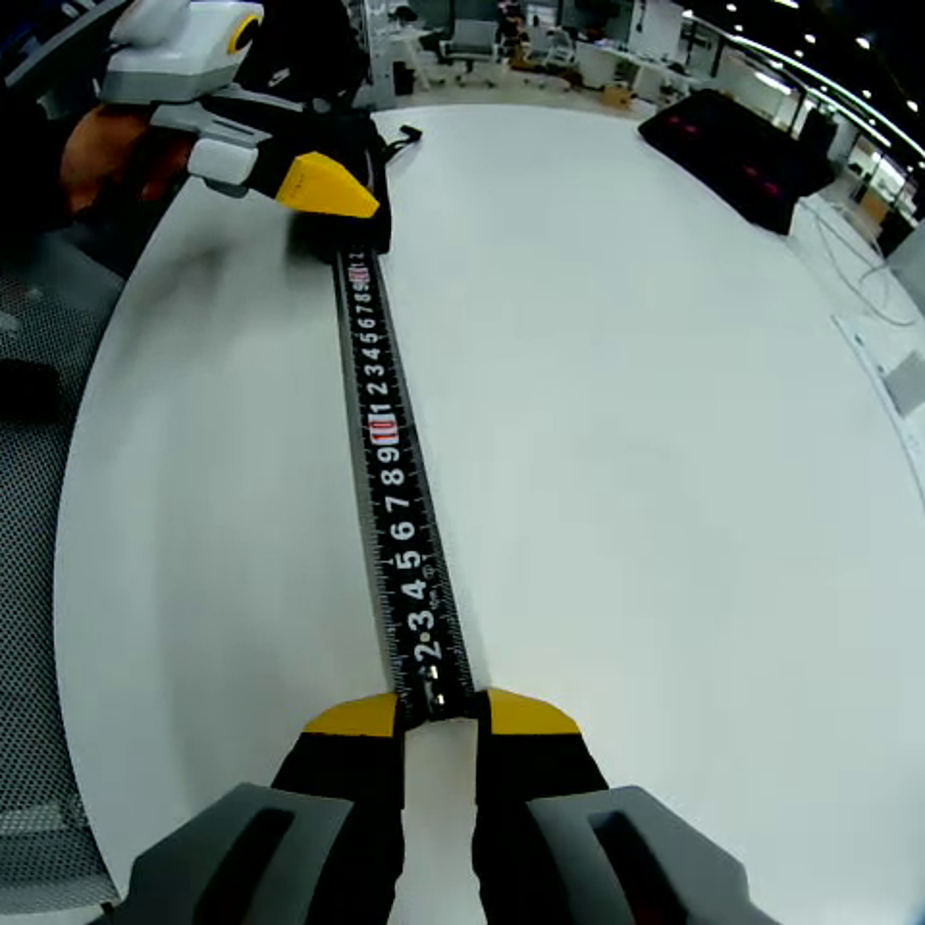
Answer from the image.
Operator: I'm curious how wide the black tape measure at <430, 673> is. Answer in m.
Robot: around 0.021 m
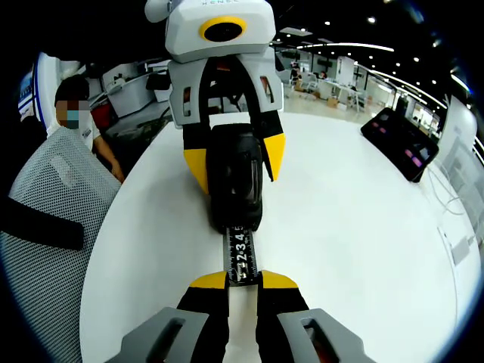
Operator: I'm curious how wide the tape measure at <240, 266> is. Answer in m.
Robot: around 0.025 m
